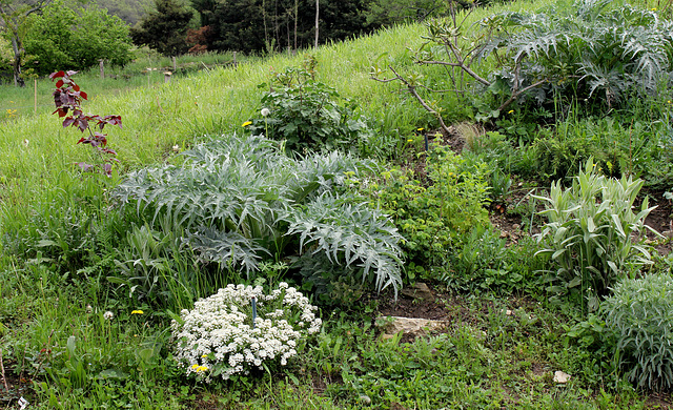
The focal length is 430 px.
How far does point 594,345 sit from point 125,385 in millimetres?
2641

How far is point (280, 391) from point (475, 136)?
3114mm

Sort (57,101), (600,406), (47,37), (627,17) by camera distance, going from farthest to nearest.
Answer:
(47,37), (627,17), (57,101), (600,406)

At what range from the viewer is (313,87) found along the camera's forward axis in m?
4.29

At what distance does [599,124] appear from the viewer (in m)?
4.02

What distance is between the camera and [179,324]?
8.35 feet

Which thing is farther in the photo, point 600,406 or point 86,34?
point 86,34

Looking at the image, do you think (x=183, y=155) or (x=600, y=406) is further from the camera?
(x=183, y=155)

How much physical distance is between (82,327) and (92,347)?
27 centimetres

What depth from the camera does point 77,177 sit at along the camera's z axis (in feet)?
12.4

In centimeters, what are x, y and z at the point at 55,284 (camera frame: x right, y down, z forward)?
(-196, 55, 300)

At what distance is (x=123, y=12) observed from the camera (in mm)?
47406

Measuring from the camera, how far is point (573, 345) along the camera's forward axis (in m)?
2.54

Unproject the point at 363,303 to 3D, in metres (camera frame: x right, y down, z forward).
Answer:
(0.18, 0.67, 2.94)

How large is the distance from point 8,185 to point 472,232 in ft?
13.9

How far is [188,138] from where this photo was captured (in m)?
4.79

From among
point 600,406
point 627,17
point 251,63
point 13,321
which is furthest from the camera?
point 251,63

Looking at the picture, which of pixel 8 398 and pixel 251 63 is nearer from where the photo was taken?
pixel 8 398

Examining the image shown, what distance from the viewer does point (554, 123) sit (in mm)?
4496

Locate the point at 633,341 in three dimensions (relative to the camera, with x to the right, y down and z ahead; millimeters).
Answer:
(1598, 733, 2320)

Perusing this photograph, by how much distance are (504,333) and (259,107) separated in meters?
3.28

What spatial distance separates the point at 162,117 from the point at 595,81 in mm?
4862

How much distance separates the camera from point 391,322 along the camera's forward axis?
2723 millimetres
